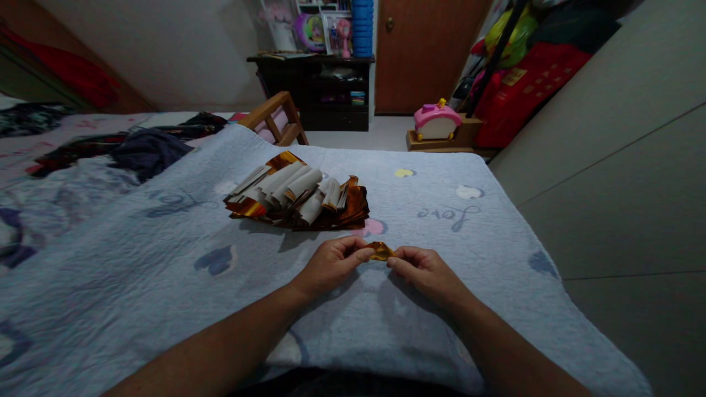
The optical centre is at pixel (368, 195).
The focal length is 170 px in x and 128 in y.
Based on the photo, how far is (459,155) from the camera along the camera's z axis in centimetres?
56.5

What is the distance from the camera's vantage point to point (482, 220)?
0.380 m

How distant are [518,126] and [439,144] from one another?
14.42 inches

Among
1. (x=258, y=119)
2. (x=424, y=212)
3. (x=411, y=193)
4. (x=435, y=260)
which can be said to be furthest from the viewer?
(x=258, y=119)

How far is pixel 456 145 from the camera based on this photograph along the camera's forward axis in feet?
3.384

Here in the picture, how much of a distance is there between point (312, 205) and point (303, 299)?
17.6 centimetres

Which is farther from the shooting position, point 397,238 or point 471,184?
point 471,184

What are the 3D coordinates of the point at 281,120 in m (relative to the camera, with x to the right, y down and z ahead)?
(-0.435, -0.504, 0.862)

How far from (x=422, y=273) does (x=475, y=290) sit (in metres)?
0.138

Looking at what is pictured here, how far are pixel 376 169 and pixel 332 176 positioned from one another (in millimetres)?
127

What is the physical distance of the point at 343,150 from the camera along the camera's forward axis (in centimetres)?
56.6

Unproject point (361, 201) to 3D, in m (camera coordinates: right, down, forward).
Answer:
(-0.011, 0.016, 0.343)

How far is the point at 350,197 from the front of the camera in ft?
1.308

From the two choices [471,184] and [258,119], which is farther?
[258,119]

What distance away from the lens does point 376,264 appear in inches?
12.05

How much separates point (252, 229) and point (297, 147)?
394mm

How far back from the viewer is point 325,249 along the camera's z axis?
0.801 feet

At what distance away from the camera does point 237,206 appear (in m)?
0.286

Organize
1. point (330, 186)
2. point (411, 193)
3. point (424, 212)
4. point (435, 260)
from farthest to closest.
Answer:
point (411, 193) > point (424, 212) > point (330, 186) > point (435, 260)

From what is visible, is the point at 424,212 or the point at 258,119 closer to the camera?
the point at 424,212

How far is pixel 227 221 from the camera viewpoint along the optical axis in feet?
1.306

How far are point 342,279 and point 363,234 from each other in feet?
0.421

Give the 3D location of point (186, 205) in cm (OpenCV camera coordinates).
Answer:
(-37.5, 2.8, 35.4)
